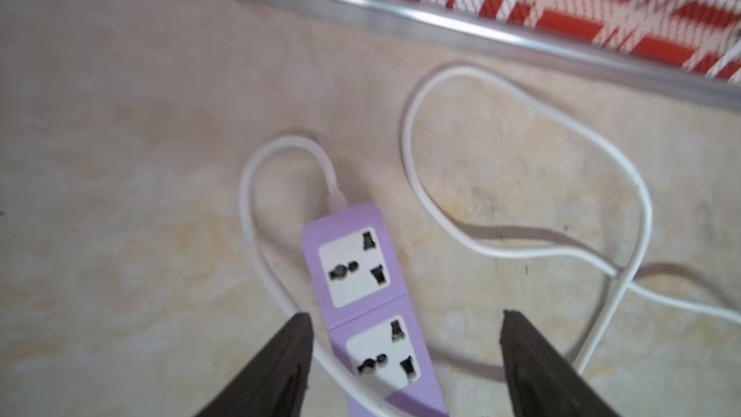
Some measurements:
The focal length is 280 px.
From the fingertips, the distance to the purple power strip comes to 78 mm.
